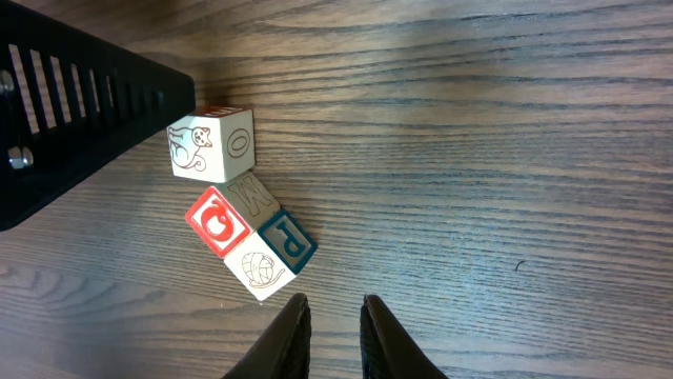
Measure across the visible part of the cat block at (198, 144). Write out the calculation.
Actual size: about 3.9 cm
Edges: (169, 146), (253, 142)
Size in the image = sqrt((253 - 169)^2 + (146 - 142)^2) = 84 px
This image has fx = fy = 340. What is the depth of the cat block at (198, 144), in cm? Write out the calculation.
Depth = focal length * actual size / size in the image = 340 * 3.9 / 84 = 15.8 cm
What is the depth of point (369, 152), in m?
0.160
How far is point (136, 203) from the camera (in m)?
0.224
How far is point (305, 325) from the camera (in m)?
0.089
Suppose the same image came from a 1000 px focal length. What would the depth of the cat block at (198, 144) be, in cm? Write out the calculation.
Depth = focal length * actual size / size in the image = 1000 * 3.9 / 84 = 46.4 cm
